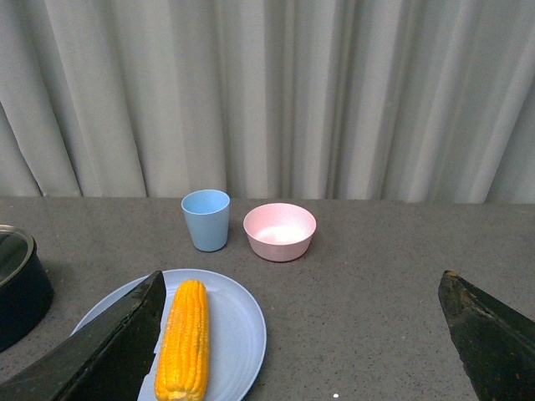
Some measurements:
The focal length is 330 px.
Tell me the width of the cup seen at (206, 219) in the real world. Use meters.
0.067 m
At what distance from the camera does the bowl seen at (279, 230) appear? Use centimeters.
60.1 cm
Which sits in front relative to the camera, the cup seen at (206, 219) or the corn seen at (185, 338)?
the corn
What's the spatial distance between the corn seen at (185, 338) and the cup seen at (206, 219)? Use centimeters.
19.9 cm
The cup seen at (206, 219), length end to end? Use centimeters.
10.5 cm
